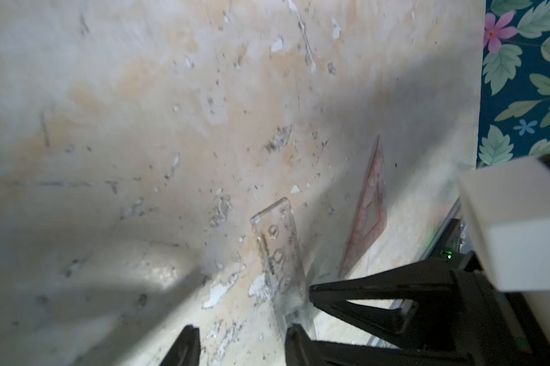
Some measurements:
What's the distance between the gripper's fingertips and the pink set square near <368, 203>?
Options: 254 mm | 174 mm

174 mm

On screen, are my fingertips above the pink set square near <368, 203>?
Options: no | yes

no

